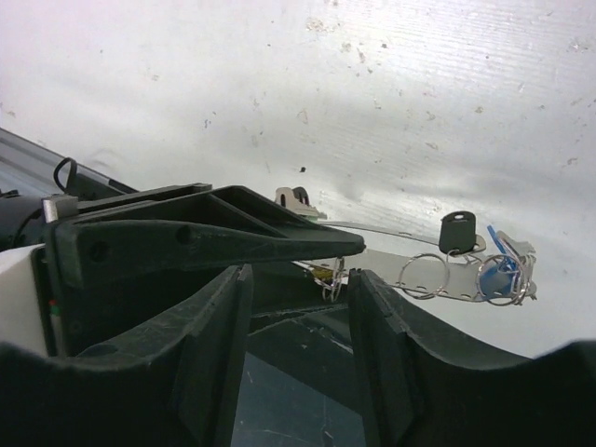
How far are point x=151, y=148 and point x=564, y=36 from each other in centimetres?
~41.4 cm.
distance from camera to point x=564, y=36 in centimetres?
~27.9 cm.
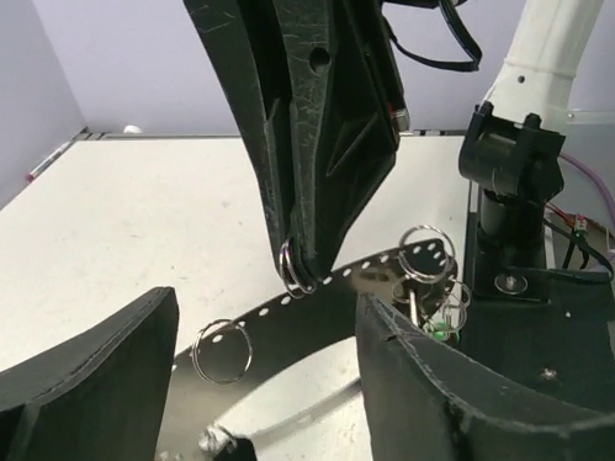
How far are point x=521, y=100 and point x=587, y=165 from each other in centimetres?
~26.3 cm.
distance from camera to point x=62, y=228 in centimetres?
~75.0 cm.
